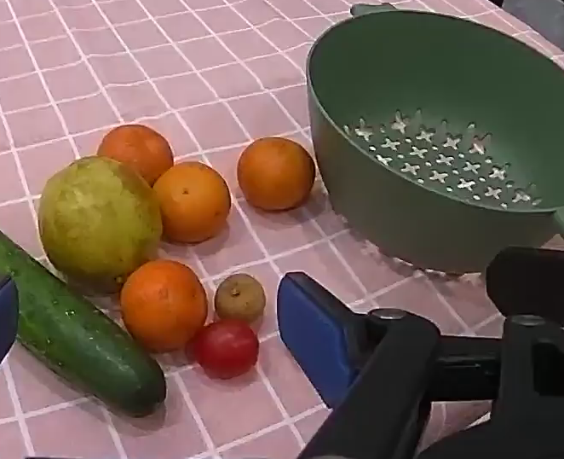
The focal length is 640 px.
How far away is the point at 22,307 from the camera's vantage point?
0.903ft

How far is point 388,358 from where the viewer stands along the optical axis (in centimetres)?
9.2

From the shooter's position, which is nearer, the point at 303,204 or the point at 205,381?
the point at 205,381

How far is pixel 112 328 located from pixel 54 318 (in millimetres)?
27

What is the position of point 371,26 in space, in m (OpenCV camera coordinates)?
(0.064, -0.132, 0.409)

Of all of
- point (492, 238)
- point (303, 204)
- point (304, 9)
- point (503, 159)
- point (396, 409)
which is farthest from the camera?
point (304, 9)

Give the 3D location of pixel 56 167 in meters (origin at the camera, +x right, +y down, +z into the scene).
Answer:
(-0.143, -0.038, 0.386)

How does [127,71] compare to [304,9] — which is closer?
[127,71]

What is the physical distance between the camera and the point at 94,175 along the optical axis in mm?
301

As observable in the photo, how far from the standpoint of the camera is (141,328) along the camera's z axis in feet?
0.940

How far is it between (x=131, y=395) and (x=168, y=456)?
35 mm

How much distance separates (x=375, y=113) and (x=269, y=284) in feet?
0.536

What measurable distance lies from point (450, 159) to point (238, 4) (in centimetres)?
25.9

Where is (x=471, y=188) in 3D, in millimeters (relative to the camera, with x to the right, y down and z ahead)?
(130, -25, 421)

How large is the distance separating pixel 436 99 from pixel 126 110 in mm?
225

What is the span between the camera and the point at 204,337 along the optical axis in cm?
29.4

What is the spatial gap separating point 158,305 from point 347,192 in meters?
0.112

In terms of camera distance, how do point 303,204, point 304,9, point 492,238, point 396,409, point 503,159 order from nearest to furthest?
point 396,409 → point 492,238 → point 303,204 → point 503,159 → point 304,9

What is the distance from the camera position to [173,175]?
1.133 ft

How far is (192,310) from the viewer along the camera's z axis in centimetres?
29.2

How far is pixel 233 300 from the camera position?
0.312m

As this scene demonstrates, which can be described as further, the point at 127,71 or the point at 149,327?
the point at 127,71

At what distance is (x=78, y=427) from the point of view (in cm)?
27.5
